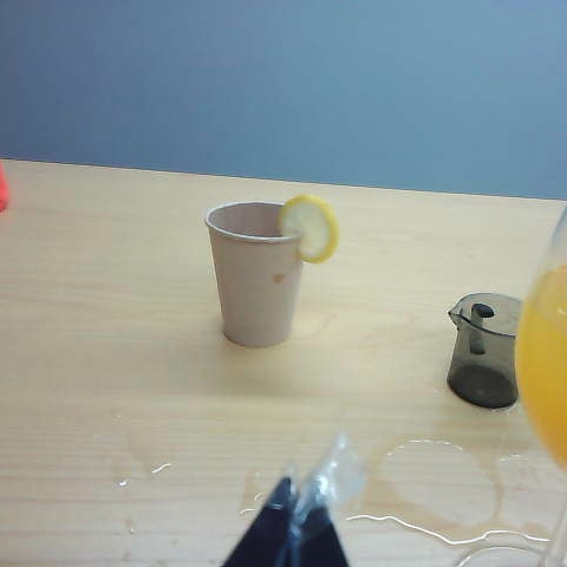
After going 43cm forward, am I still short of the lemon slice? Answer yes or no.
No
